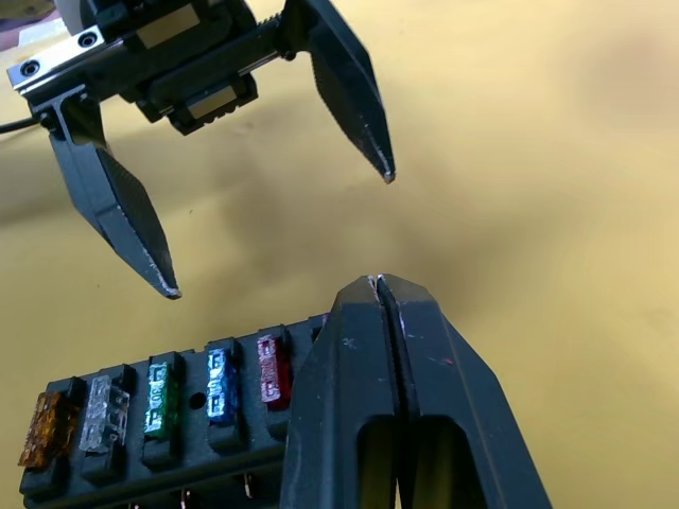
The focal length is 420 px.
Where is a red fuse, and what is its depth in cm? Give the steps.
Location: (274, 363)
Edge pixels: (272, 335), (277, 410)
Apparent size = √((277 - 272)² + (410 - 335)²) = 75 px
Actual size ≈ 2.0 cm
Distance = focal length × actual size / apparent size = 420 × 2.0 / 75 = 11.2 cm
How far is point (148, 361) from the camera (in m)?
0.124
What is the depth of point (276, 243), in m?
0.185
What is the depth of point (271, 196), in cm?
20.2
